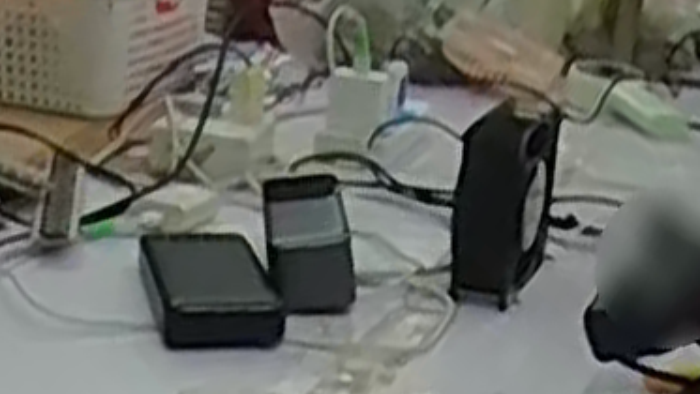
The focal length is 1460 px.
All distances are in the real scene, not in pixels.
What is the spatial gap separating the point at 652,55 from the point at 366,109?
3.306ft

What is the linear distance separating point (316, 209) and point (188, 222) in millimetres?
128

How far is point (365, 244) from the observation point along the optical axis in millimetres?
1115

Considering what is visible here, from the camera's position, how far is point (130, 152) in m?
1.317

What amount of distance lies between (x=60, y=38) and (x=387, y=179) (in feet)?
1.188

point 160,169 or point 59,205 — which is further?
point 160,169

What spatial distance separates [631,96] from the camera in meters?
1.757

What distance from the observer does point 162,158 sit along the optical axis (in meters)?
1.239

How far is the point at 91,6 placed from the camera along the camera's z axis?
1.389m

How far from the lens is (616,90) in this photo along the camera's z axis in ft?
5.789

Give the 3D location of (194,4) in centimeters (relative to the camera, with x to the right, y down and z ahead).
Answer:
(-17.1, -21.1, 159.8)

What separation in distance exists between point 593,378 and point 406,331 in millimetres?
201

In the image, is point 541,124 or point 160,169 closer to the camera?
point 541,124

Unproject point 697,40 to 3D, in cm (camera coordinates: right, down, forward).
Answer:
(55.8, -25.2, 234.2)

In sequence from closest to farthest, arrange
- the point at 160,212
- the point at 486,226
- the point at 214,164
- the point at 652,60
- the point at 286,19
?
the point at 486,226
the point at 160,212
the point at 214,164
the point at 286,19
the point at 652,60

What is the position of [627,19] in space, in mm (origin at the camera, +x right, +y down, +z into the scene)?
(427, -272, 2240)

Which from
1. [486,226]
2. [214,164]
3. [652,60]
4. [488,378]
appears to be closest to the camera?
[488,378]

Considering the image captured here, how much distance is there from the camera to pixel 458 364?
90.3 centimetres

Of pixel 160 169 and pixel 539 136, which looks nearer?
pixel 539 136

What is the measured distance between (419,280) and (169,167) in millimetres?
289

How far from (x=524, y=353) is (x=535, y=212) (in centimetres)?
19.0

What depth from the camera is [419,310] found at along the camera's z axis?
1.007m

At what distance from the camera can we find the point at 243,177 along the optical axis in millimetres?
1244
